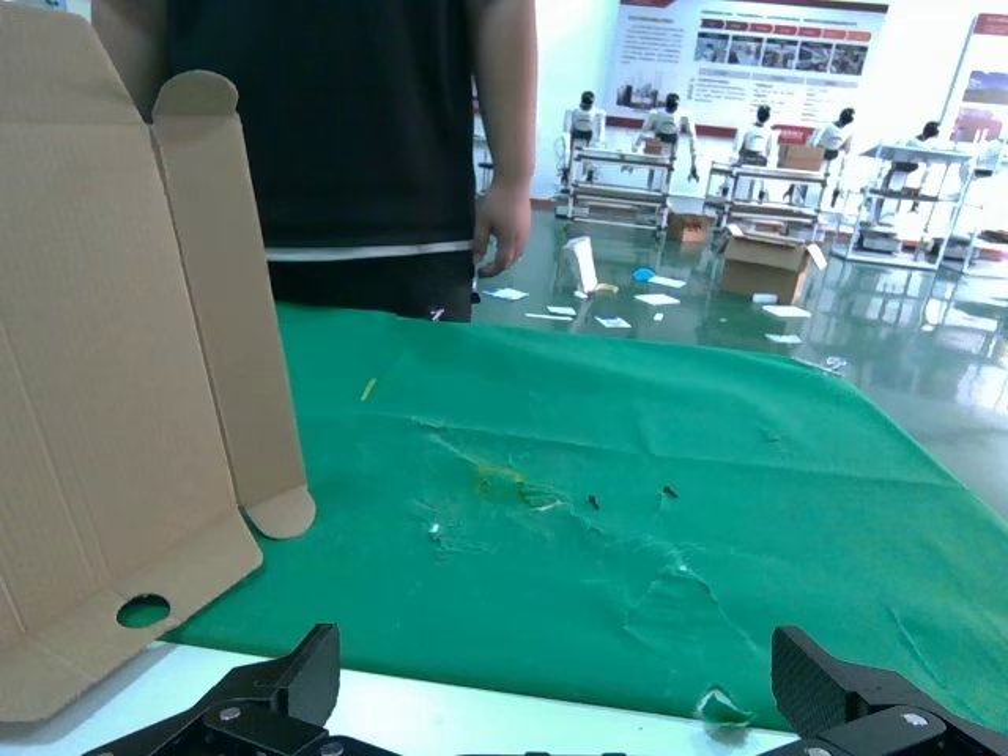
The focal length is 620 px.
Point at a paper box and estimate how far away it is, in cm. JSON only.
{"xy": [796, 156], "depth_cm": 540.9}
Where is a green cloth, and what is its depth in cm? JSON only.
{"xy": [575, 518], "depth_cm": 43.9}
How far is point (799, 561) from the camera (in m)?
0.41
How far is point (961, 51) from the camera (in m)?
5.34
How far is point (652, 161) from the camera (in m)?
5.12
